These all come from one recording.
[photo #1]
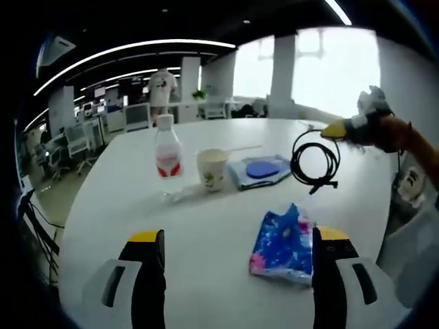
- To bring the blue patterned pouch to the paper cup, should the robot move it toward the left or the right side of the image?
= left
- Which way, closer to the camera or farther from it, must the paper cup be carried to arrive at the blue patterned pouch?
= closer
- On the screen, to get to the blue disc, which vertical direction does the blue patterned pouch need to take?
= up
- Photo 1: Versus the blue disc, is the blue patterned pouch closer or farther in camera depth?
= closer
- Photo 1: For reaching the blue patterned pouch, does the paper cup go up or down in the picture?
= down
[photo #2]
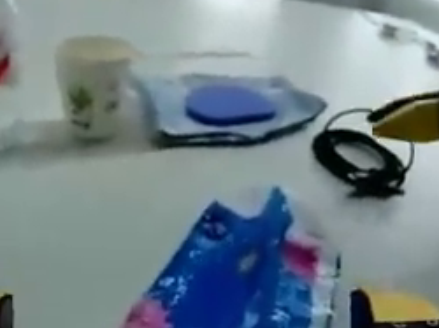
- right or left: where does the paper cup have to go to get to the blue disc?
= right
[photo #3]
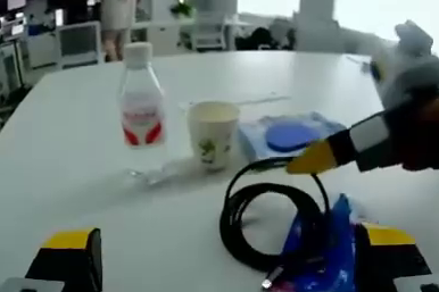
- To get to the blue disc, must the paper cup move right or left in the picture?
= right
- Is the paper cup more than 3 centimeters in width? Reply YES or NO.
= YES
